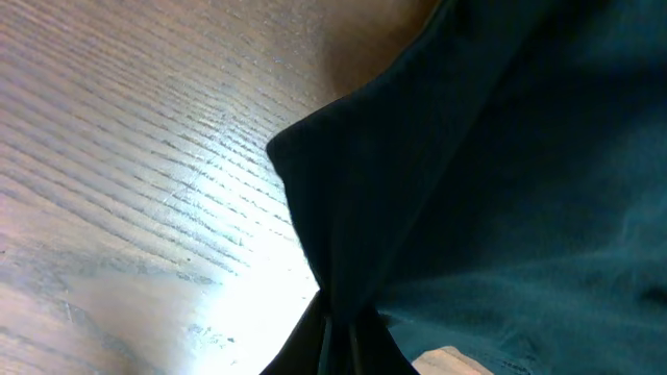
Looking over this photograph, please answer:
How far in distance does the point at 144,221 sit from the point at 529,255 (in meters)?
0.180

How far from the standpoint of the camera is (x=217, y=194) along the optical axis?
0.149m

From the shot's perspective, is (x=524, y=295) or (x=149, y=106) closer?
(x=149, y=106)

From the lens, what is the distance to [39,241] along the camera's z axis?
153 millimetres

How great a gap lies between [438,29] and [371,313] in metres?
0.108

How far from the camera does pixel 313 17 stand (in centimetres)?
12.9

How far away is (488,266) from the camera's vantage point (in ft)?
0.523

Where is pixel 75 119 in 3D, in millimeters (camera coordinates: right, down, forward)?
(-107, -28, 137)

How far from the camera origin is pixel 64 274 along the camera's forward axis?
0.159 metres

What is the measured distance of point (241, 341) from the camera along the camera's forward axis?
0.175 m

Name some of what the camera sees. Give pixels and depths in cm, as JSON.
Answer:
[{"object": "black fabric", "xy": [500, 156], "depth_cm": 14.8}]

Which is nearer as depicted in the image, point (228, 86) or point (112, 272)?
point (228, 86)

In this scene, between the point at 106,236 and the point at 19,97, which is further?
the point at 106,236

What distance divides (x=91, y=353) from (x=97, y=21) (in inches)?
6.33

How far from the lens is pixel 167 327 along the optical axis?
6.72 inches

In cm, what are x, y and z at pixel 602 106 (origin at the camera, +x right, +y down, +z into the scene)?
(11.3, -3.5, 14.2)

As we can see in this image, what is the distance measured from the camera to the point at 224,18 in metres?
0.128

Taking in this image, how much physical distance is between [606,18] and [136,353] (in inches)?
10.33
